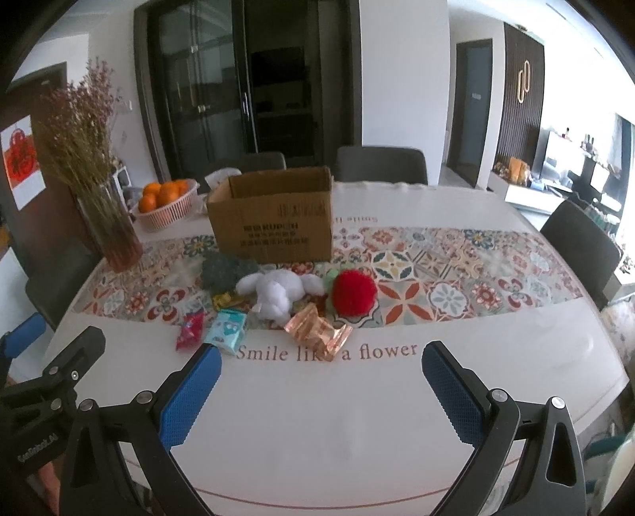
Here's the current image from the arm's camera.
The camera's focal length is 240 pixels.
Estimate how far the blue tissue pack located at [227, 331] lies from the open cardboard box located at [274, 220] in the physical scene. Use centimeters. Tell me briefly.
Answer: They're about 20.7 centimetres apart.
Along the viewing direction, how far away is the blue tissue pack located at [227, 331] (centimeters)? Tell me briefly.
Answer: It's about 34.4 centimetres away.
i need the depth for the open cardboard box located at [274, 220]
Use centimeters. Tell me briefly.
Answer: The open cardboard box located at [274, 220] sits about 42.3 centimetres away.
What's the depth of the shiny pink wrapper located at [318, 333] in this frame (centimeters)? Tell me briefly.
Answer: About 33.7 centimetres.
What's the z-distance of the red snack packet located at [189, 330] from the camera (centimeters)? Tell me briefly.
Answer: Its depth is about 34.4 centimetres.
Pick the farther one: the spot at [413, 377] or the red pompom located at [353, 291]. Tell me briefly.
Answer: The red pompom located at [353, 291] lies farther out.
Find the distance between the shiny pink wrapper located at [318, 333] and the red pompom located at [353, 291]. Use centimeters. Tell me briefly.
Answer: Straight line: 8.2 centimetres.
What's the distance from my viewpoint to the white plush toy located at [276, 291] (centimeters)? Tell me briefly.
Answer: Roughly 35.3 centimetres from the viewpoint.
